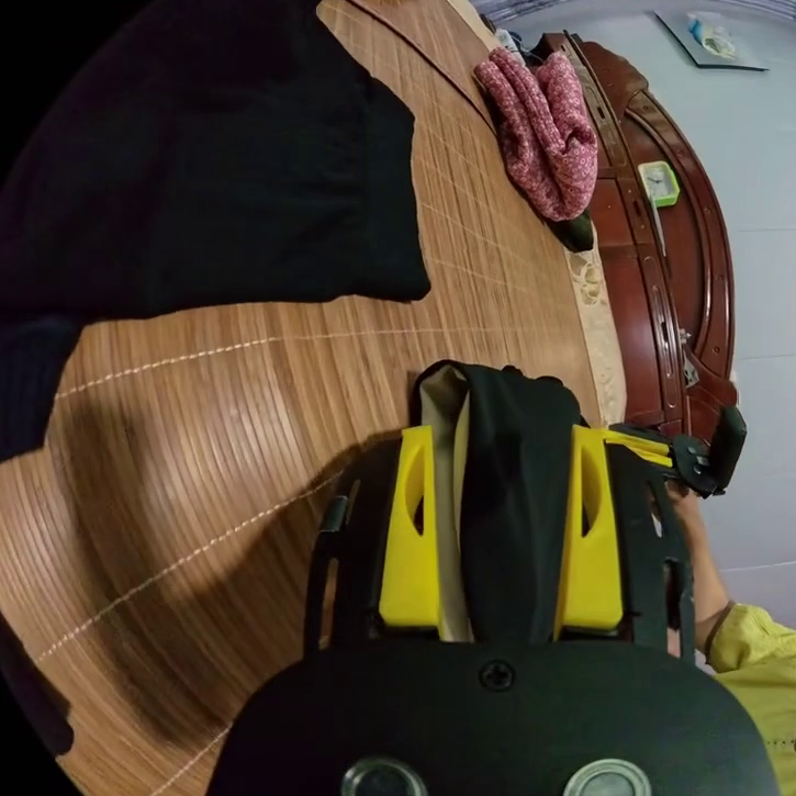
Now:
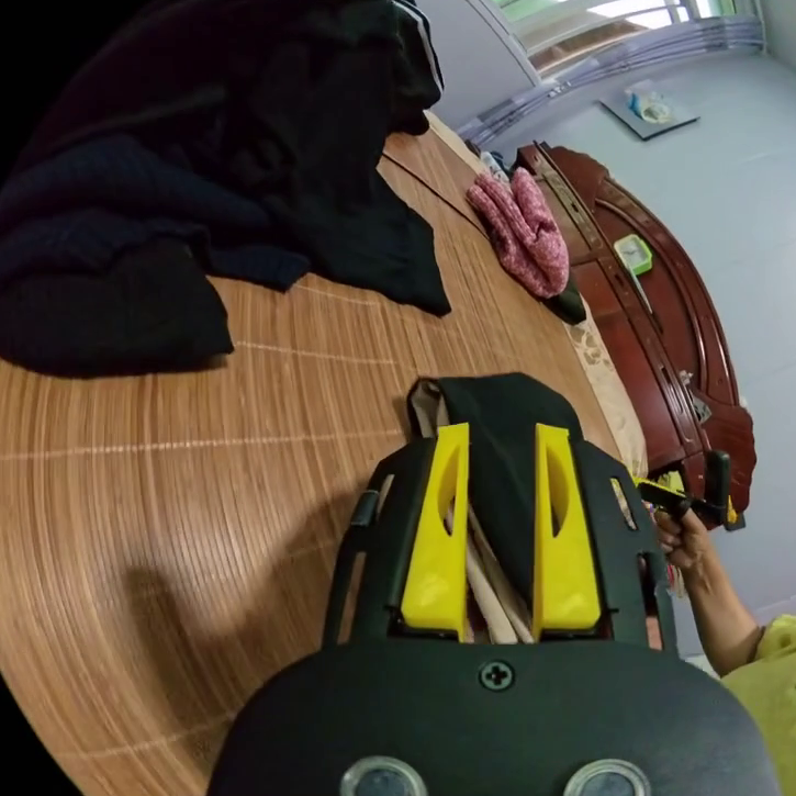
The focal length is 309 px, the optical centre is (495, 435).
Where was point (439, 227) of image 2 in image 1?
[426, 112]
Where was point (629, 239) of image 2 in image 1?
[657, 166]
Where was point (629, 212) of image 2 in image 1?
[662, 134]
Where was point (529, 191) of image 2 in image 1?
[567, 84]
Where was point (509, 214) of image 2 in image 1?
[533, 108]
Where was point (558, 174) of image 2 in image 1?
[587, 70]
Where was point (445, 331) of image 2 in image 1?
[416, 329]
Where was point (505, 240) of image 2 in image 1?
[519, 141]
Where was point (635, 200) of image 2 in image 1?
[672, 124]
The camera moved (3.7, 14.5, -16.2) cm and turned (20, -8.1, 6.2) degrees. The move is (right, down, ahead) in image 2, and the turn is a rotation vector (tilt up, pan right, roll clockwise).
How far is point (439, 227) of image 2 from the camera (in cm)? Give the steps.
In image 1: (426, 112)
Lens distortion: too large to triangulate
Depth by eye ≈ 50.4 cm
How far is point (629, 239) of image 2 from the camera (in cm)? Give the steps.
In image 1: (657, 166)
Lens distortion: too large to triangulate
Depth by eye ≈ 130.0 cm
